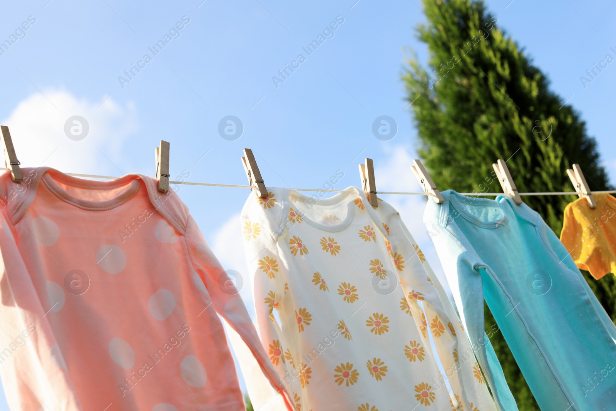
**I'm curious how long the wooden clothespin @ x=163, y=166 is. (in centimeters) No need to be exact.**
Somewhere around 7 centimeters.

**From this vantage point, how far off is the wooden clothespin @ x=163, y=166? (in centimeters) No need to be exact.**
Roughly 97 centimeters.

